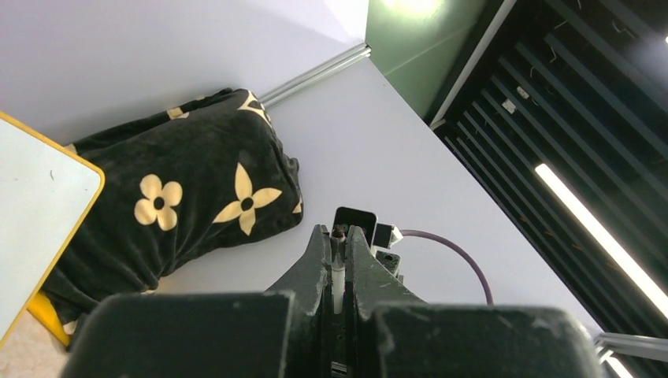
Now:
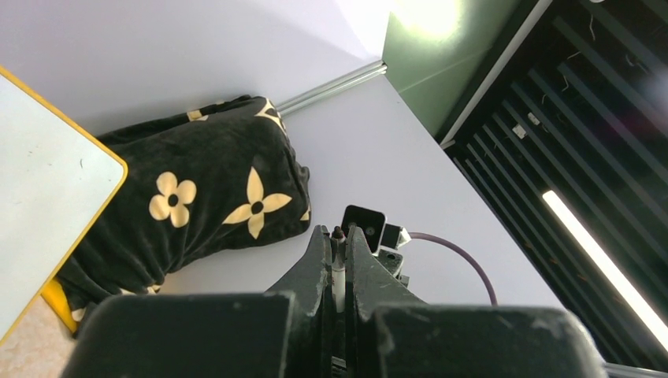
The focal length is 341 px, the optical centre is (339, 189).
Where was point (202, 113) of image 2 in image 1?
[183, 110]
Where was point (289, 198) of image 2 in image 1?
[279, 192]
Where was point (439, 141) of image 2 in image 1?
[429, 122]
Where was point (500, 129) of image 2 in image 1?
[490, 105]
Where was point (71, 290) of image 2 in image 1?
[60, 304]
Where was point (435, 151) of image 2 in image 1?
[426, 136]
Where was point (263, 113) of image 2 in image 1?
[246, 106]
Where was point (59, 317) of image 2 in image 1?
[50, 332]
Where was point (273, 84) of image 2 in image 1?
[256, 75]
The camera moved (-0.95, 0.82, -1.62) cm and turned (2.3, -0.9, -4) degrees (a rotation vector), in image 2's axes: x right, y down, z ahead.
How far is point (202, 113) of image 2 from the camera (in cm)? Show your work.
Same point in image 1: (183, 110)
Lens distortion: small
Corrected for the turn = (183, 110) rotated by (-2.3, 0.9, 4) degrees = (196, 114)
Disparity in x = 196 - 202 = -6 px, too small to triangulate
Estimated depth ≈ 86.2 cm
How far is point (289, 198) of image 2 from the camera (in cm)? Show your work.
Same point in image 1: (279, 192)
Lens distortion: small
Corrected for the turn = (279, 192) rotated by (-2.3, 0.9, 4) degrees = (284, 202)
Disparity in x = 284 - 289 = -5 px, too small to triangulate
Estimated depth ≈ 83.1 cm
